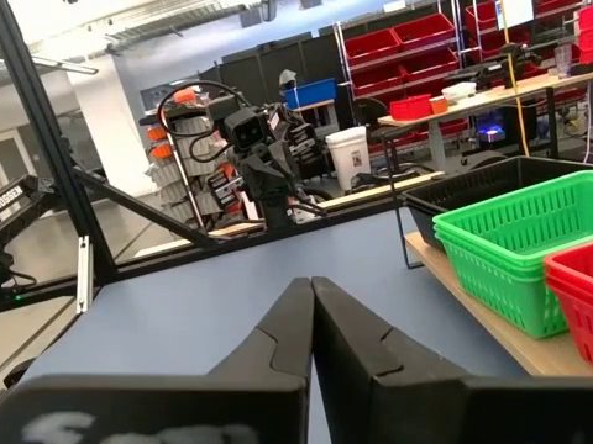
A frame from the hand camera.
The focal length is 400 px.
3D dist the point at column 505, row 300 to the point at column 575, row 271: 0.078 m
3D dist the point at column 416, row 110 to the point at column 187, row 315: 2.264 m
3D dist the point at column 119, row 28 to the point at column 74, row 297: 3.902 m
nearest pick (the point at column 416, row 110, the point at column 187, row 315): The point at column 187, row 315
farther from viewpoint the point at column 74, row 297 vs the point at column 119, row 28: The point at column 119, row 28
